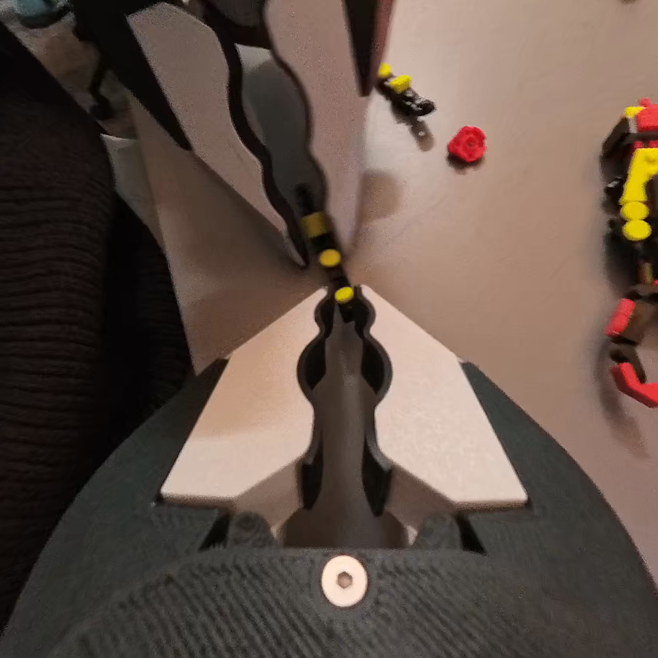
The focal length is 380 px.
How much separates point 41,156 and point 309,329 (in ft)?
0.543

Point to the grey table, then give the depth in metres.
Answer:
(552,369), 0.148 metres

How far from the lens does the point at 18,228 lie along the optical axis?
15.9 cm

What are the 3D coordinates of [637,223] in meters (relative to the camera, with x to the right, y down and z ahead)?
(0.118, -0.041, 0.137)

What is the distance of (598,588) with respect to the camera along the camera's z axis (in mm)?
52

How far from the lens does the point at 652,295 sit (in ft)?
0.433

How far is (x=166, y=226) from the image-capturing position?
7.87 inches

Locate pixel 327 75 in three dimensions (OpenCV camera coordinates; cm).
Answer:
(0.0, -8.5, 12.4)

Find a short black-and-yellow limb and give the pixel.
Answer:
[405,94]

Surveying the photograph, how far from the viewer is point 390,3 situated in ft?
0.463

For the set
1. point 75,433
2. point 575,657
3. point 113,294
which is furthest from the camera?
point 113,294

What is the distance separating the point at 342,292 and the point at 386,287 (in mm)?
26

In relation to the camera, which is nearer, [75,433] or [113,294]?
[75,433]

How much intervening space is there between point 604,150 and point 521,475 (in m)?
0.168

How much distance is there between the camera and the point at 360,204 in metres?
0.183

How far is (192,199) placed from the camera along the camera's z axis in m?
0.203

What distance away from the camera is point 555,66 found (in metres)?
0.182

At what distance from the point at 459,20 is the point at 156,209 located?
7.71 inches

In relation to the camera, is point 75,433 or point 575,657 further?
point 75,433
